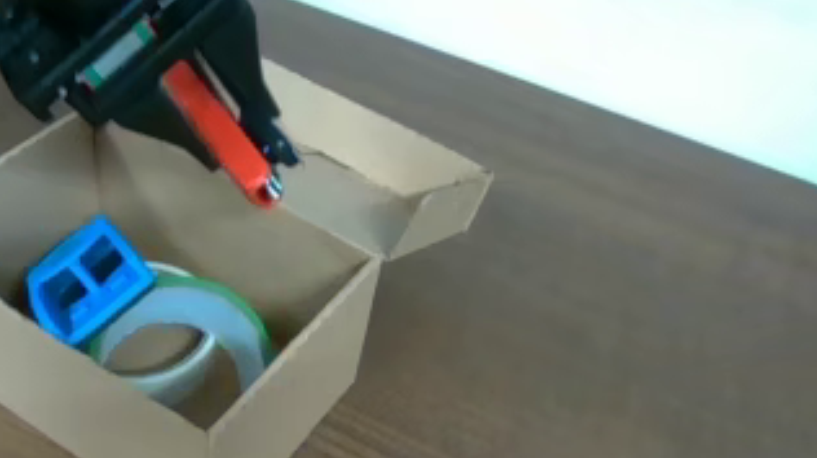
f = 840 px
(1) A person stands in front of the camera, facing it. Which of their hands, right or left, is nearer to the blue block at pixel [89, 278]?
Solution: right
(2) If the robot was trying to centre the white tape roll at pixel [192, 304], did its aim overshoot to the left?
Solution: no
